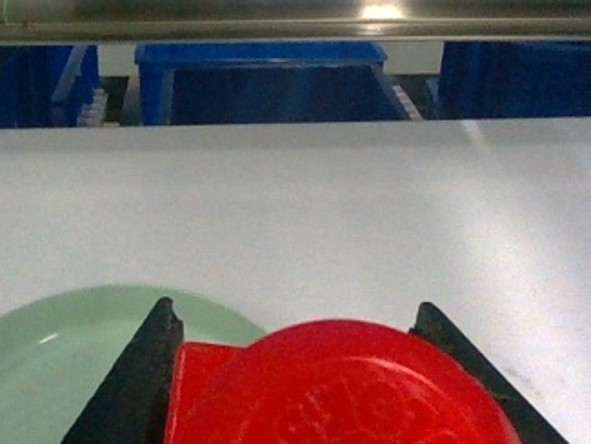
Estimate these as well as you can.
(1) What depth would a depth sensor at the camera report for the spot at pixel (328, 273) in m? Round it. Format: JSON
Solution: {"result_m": 0.39}
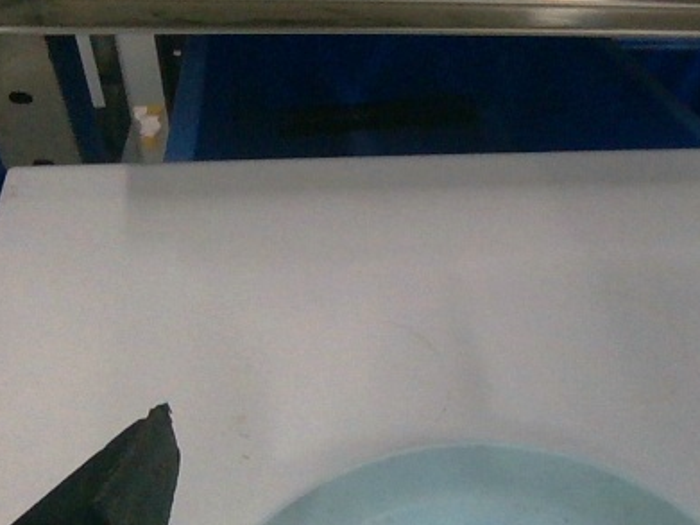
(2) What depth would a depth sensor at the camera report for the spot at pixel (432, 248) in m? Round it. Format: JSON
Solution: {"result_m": 0.30}
